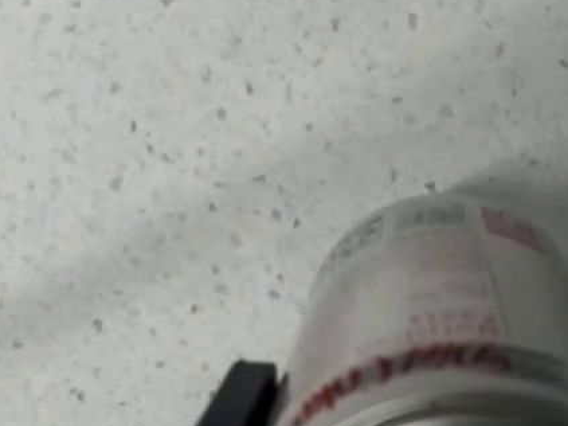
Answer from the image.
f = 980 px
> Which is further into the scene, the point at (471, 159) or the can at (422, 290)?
Looks like the point at (471, 159).
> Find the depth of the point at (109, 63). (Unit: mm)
About 219mm from the camera.
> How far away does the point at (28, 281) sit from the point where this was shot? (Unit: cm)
Close to 23.0cm.
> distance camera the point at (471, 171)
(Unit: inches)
That's 8.5in.
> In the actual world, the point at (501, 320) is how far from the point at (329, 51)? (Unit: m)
Around 0.100m.
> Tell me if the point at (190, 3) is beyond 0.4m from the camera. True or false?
false
